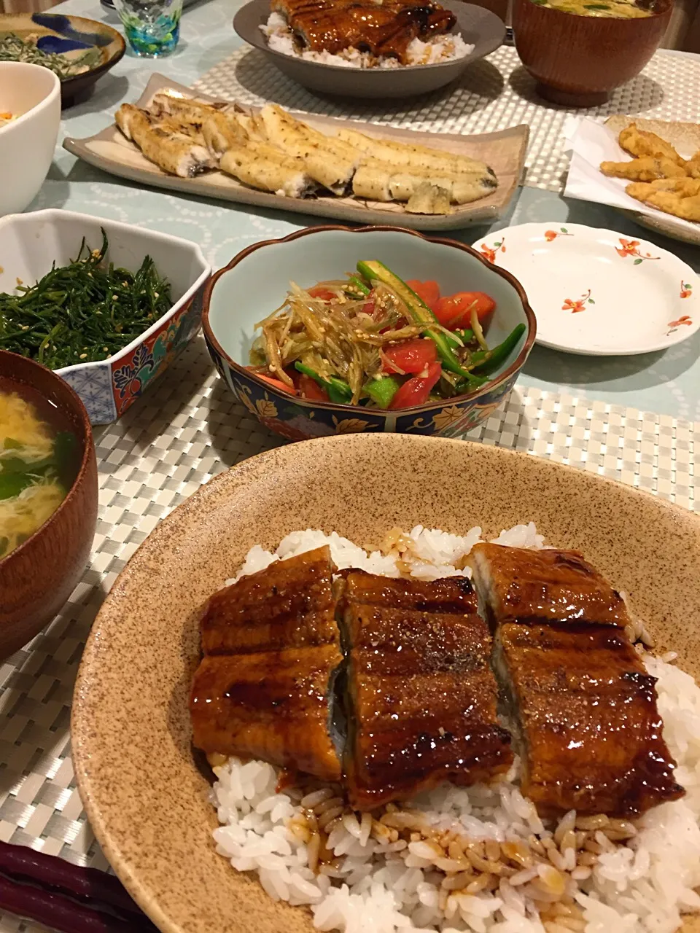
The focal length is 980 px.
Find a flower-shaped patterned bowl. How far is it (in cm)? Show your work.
Pixel: (334, 260)
Endpoints: (203, 316), (533, 330)
Apparent size = √((533 − 203)² + (330 − 316)²) = 330 px
Actual size ≈ 15.2 cm
Depth = focal length × actual size / apparent size = 980 × 15.2 / 330 = 45.1 cm
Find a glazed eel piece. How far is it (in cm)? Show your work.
Pixel: (573, 684)
Endpoints: (517, 548), (627, 815)
Apparent size = √((627 − 517)² + (815 − 548)²) = 289 px
Actual size ≈ 9.4 cm
Depth = focal length × actual size / apparent size = 980 × 9.4 / 289 = 31.9 cm
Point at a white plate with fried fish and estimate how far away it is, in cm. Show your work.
Pixel: (306, 160)
Endpoints: (67, 138), (515, 186)
Apparent size = √((515 − 67)² + (186 − 138)²) = 451 px
Actual size ≈ 26.8 cm
Depth = focal length × actual size / apparent size = 980 × 26.8 / 451 = 58.2 cm
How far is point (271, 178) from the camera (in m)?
0.568
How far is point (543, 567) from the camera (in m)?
0.343
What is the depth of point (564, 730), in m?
0.312
